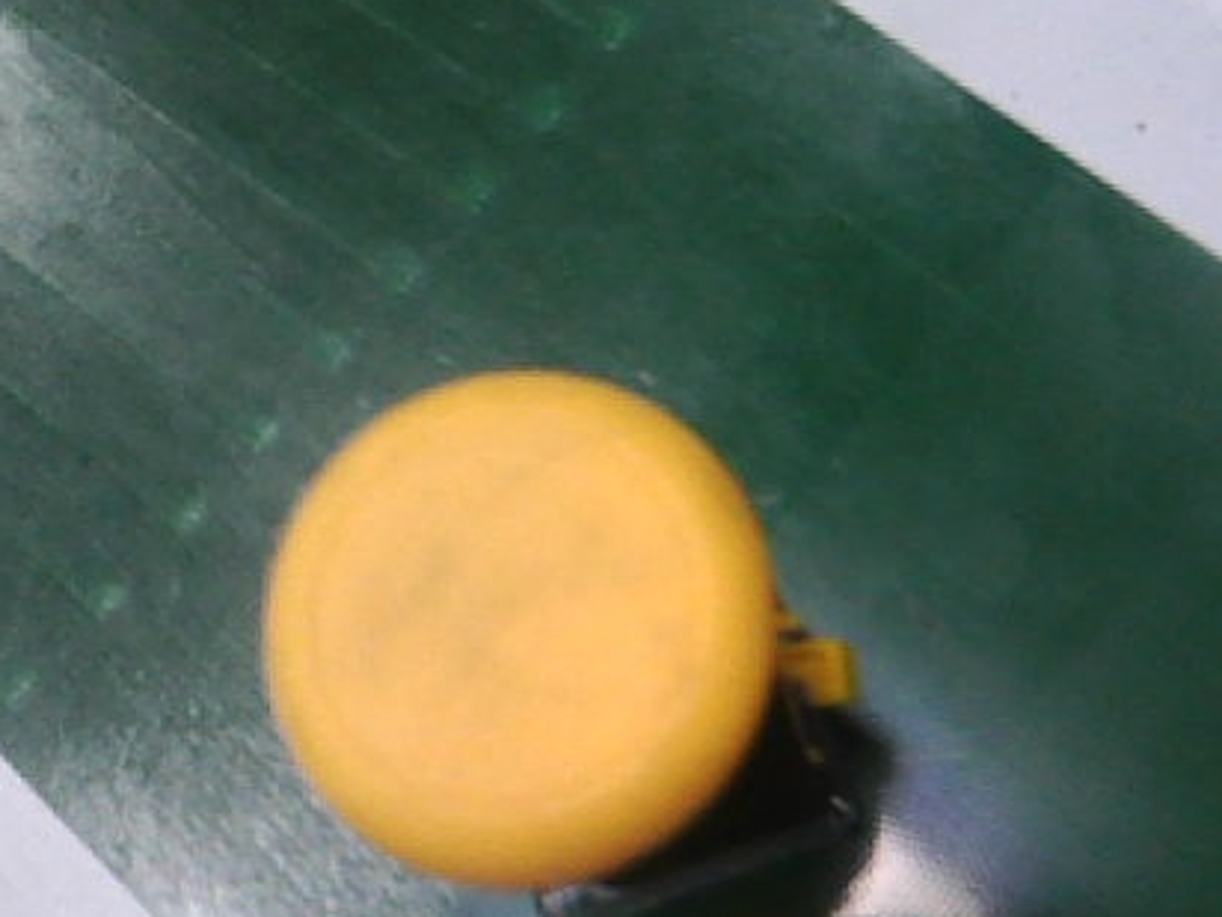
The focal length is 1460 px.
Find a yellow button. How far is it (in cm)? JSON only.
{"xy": [520, 597], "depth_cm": 8.5}
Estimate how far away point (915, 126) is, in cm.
19.2
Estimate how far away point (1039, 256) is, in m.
0.186
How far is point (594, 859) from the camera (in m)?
0.083
